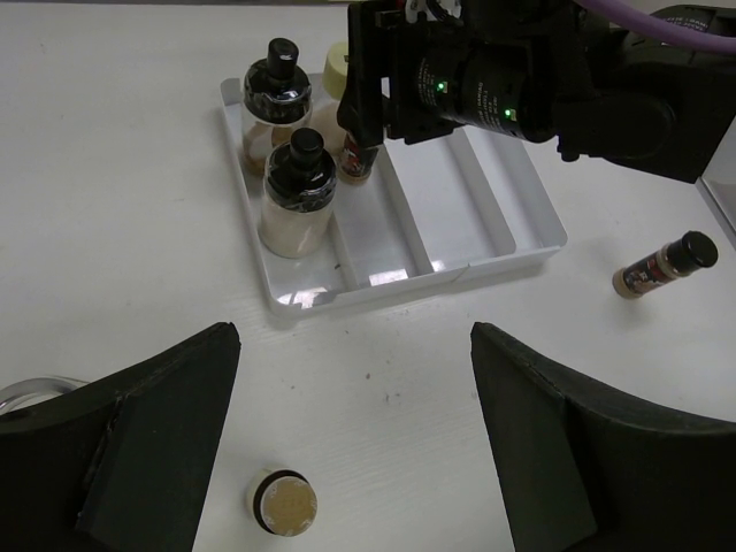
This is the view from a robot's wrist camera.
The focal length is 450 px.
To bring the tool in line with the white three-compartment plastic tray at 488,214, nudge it right.
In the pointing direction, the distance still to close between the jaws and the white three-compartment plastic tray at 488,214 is 30.3 cm.
